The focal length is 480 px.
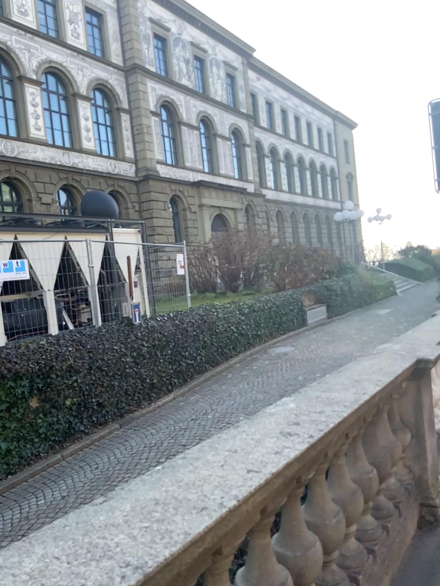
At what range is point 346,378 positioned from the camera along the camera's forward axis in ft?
7.69

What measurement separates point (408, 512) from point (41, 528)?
242 cm

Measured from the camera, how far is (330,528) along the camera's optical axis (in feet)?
6.30

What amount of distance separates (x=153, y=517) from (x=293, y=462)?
0.49 m

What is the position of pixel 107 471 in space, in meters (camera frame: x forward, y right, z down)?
(1.31, -0.30, 0.50)

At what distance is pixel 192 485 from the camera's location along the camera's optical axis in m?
1.18

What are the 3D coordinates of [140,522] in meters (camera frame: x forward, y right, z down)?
(1.01, -0.17, 0.50)

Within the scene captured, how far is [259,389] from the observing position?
7.38ft

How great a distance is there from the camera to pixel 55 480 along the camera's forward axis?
1276 millimetres

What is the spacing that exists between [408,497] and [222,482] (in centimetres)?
228

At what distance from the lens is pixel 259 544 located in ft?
5.09

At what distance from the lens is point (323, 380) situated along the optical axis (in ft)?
7.64

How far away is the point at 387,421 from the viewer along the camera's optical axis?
2721 millimetres

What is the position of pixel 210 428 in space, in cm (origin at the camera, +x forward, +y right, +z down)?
(166, -3, 49)

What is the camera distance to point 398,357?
279 cm
